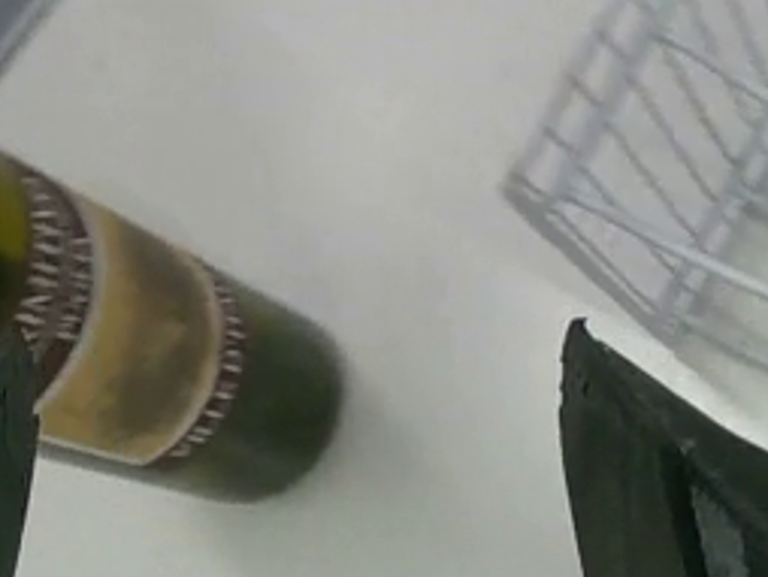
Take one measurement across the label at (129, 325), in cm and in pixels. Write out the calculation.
Physical size ≈ 6.9 cm
Edge pixels: (128, 222), (132, 464)
Size in pixels = sqrt((132 - 128)^2 + (464 - 222)^2) = 242 px
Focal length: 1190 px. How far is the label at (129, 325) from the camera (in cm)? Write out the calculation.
Distance = focal length * physical size / size in pixels = 1190 * 6.9 / 242 = 33.9 cm
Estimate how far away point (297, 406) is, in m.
0.390
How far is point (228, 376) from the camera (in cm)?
35.3
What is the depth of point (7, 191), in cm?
28.3
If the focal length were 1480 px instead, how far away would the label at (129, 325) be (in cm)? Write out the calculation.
Distance = focal length * physical size / size in pixels = 1480 * 6.9 / 242 = 42.2 cm
